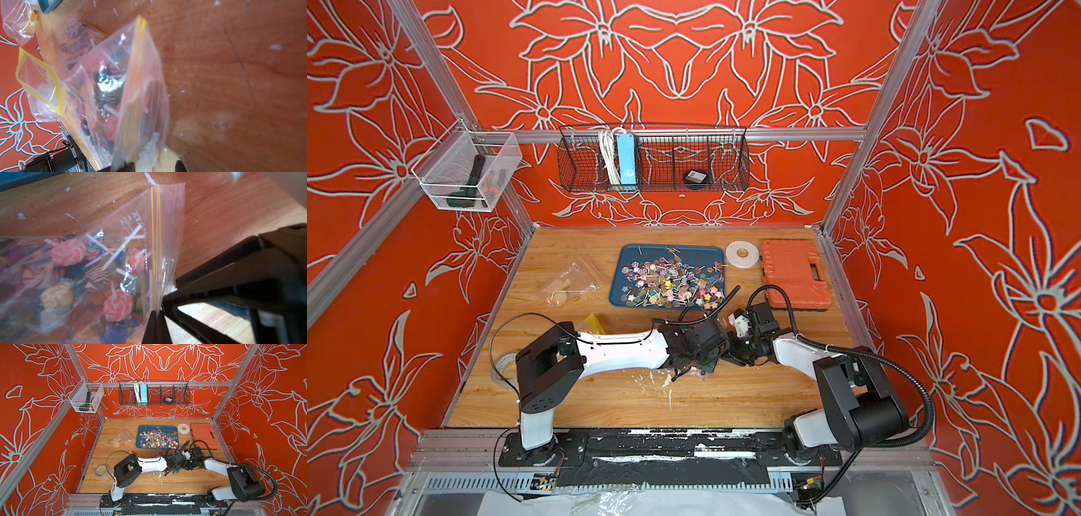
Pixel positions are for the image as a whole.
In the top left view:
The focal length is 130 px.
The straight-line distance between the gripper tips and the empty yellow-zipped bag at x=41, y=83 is 13.5 in.
